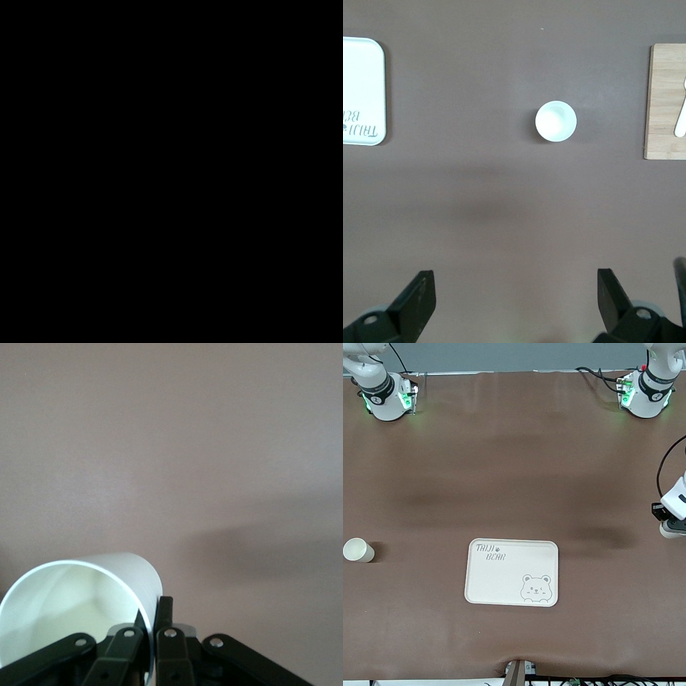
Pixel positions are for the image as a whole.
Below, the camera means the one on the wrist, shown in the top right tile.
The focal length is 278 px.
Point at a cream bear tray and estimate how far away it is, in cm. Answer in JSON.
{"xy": [343, 89], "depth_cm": 58.9}
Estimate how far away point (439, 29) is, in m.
0.57
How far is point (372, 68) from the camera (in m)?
0.58
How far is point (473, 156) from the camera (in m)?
0.61
